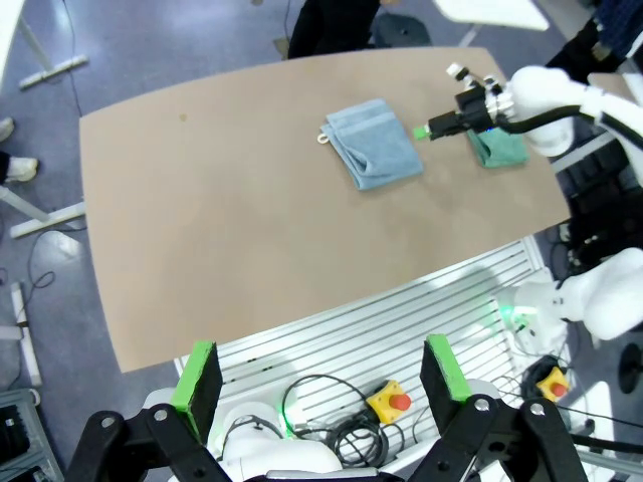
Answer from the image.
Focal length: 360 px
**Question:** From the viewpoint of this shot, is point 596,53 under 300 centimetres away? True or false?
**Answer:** true

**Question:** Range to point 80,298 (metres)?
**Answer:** approx. 1.41 metres

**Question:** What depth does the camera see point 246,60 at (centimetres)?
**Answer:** approx. 184 centimetres

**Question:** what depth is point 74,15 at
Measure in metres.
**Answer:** approx. 1.74 metres

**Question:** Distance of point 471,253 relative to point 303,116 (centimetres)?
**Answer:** approx. 50 centimetres

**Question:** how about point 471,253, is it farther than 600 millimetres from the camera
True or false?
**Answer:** true

